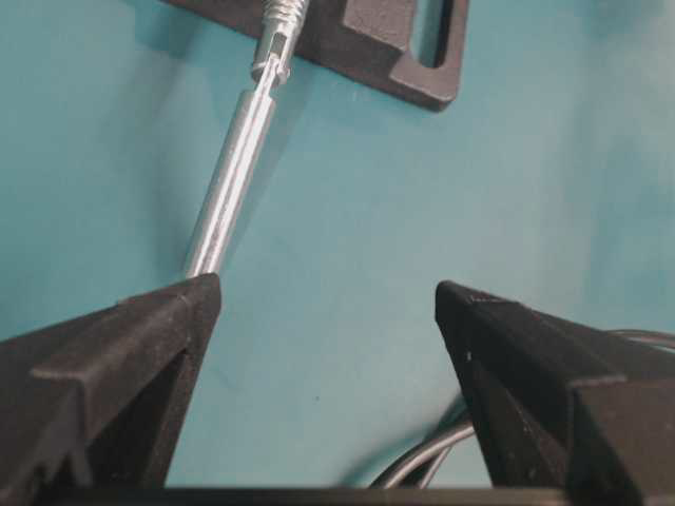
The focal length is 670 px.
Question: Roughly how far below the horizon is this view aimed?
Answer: 60 degrees

